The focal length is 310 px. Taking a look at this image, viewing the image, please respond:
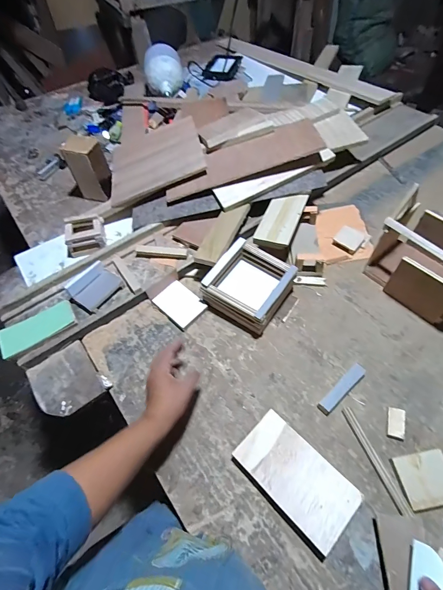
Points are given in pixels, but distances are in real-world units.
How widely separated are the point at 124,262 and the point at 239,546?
1.843 feet

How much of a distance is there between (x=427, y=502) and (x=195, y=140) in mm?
882

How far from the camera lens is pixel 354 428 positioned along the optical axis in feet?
1.699

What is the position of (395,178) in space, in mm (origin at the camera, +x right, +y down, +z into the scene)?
(481, -322, 863)

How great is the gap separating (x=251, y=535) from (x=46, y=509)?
0.284 metres

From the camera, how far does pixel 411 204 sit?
616 millimetres

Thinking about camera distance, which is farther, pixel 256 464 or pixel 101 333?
pixel 101 333

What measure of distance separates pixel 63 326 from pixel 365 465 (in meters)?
0.589

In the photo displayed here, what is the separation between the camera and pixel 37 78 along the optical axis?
2191mm

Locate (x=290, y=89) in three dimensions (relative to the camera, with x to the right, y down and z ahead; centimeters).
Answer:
(22.4, -67.2, 101.9)

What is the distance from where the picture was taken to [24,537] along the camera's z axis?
0.296m

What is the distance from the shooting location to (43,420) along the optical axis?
127.2 centimetres

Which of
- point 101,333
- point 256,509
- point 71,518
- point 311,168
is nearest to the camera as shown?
point 71,518

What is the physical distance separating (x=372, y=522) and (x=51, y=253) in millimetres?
809

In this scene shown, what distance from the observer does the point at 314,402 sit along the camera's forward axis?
21.30 inches

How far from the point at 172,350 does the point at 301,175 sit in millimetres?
503

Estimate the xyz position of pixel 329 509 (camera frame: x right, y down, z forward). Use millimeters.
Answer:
(151, 301, 437)

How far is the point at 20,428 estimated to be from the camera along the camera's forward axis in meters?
1.247

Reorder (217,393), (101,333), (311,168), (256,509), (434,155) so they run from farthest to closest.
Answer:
(434,155)
(311,168)
(101,333)
(217,393)
(256,509)

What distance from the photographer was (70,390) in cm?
56.6

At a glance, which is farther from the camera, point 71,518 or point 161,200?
point 161,200

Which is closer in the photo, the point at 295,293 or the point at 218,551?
the point at 218,551

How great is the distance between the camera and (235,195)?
713 mm
